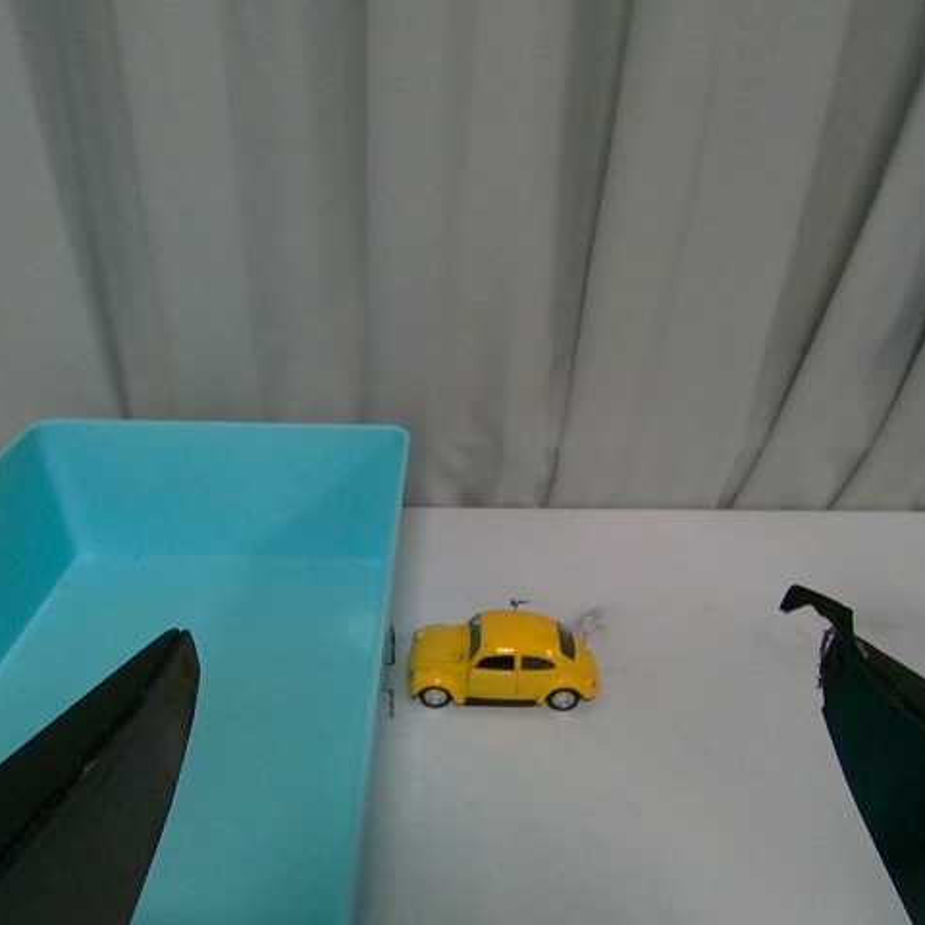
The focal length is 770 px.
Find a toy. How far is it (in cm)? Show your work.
Location: (509, 656)
Edge pixels: (411, 654), (594, 657)
Size in pixels = sqrt((594 - 411)^2 + (657 - 654)^2) = 183 px
Physical size: about 10.1 cm
Distance from the camera = focal length * physical size / size in pixels = 770 * 10.1 / 183 = 42.5 cm
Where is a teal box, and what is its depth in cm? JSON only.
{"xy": [106, 534], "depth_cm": 52.6}
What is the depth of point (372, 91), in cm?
40.8
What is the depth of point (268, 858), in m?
0.343
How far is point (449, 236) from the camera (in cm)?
45.4
